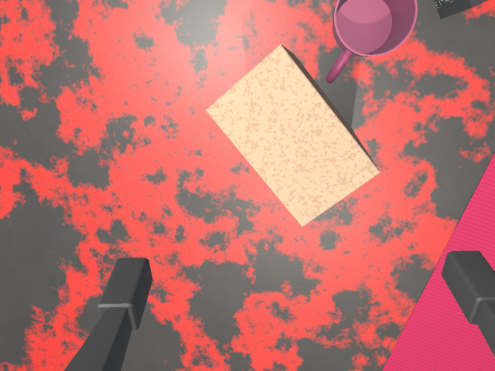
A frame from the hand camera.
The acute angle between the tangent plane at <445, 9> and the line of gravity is 0 deg.
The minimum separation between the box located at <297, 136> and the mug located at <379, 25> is 1.1cm.
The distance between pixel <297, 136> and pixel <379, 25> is 29.1cm.
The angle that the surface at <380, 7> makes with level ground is 0 deg.
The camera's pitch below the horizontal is 72 deg.
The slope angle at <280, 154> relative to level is 0 deg.
